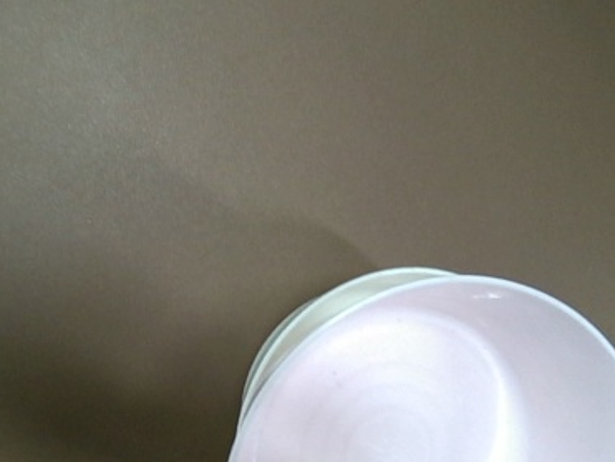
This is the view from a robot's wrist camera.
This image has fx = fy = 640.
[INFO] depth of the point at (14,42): 20.3 centimeters
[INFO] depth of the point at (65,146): 21.0 centimeters
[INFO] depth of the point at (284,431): 20.3 centimeters
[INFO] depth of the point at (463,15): 25.0 centimeters
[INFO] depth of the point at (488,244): 25.7 centimeters
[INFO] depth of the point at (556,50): 26.3 centimeters
